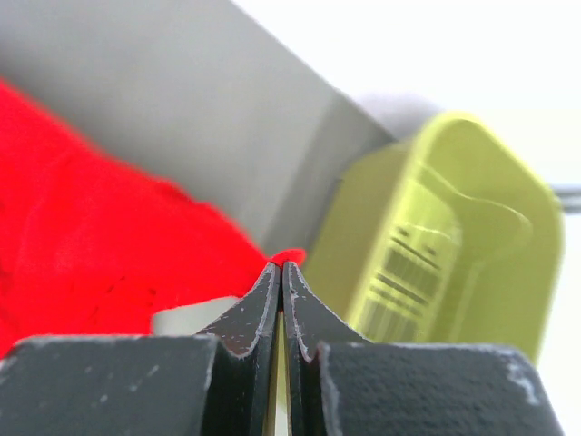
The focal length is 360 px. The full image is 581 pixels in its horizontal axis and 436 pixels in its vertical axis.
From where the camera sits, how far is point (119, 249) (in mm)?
327

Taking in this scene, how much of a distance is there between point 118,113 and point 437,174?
0.410 meters

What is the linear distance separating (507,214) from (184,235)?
43.2 cm

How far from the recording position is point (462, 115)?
1.189ft

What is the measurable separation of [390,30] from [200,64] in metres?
0.214

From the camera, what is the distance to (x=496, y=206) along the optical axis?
500mm

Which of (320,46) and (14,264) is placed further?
(320,46)

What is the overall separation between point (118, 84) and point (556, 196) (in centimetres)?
56.5

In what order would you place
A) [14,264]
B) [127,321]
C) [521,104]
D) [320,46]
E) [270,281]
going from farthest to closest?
[320,46] → [521,104] → [127,321] → [14,264] → [270,281]

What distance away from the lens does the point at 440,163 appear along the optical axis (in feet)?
1.545

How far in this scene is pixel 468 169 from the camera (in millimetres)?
460

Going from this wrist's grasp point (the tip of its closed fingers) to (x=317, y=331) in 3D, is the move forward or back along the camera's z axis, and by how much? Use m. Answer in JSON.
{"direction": "back", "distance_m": 0.071}

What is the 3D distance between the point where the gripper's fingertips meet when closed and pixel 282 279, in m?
0.029

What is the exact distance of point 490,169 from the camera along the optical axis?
44.3cm

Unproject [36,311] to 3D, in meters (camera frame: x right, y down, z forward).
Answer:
(-0.219, 0.078, 0.304)

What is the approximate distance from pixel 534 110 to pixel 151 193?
420 millimetres

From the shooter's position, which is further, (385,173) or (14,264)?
(385,173)

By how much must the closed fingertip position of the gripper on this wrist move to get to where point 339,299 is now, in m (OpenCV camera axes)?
(0.048, 0.051, 0.177)

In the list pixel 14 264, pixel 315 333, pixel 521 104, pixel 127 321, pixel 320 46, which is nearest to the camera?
pixel 315 333

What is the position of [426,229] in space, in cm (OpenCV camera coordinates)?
(20.7, 1.3, 54.0)

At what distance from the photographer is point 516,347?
0.435 m

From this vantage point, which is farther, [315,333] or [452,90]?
[452,90]

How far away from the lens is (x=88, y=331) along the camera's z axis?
32.2 centimetres

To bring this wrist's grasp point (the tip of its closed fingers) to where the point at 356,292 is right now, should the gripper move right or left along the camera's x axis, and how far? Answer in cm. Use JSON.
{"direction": "right", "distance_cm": 6.1}

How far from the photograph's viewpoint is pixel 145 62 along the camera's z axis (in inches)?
14.82

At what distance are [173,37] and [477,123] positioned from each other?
34.2 cm

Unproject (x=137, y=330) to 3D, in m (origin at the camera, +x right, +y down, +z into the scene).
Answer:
(-0.149, 0.106, 0.345)
